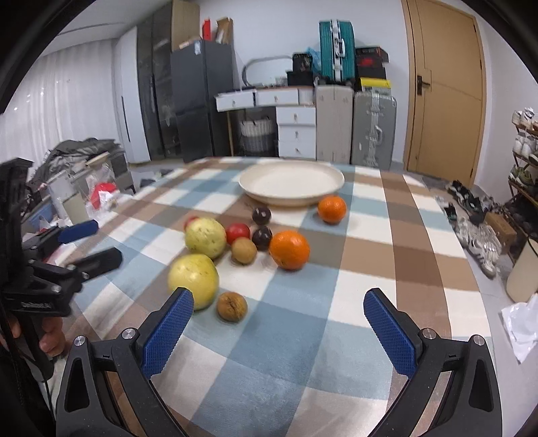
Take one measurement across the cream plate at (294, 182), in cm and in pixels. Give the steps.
Real span ≈ 21.1 cm
Edge pixels: (239, 183), (343, 183)
Span in pixels = 343 − 239 = 104 px
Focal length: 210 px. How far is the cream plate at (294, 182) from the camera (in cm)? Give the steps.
Depth = focal length × real span ÷ span in pixels = 210 × 21.1 ÷ 104 = 42.6 cm
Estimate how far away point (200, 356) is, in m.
0.153
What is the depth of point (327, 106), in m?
1.550
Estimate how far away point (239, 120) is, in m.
1.931
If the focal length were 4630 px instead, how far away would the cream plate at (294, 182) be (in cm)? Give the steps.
Depth = focal length × real span ÷ span in pixels = 4630 × 21.1 ÷ 104 = 939.4 cm
